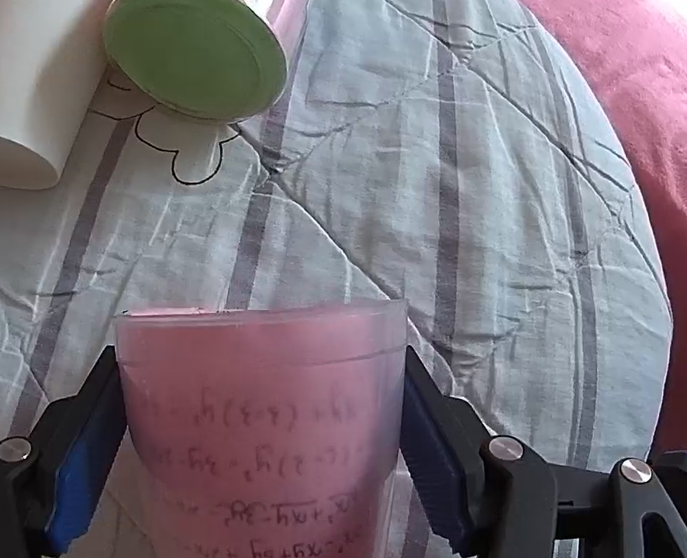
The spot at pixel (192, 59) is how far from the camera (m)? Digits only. 0.142
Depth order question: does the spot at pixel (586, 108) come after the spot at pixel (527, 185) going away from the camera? yes
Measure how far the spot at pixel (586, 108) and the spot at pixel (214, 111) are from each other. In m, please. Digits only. 0.183
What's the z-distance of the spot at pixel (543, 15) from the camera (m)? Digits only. 0.488
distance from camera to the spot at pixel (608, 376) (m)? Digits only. 0.161
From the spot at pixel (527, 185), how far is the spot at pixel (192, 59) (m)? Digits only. 0.137
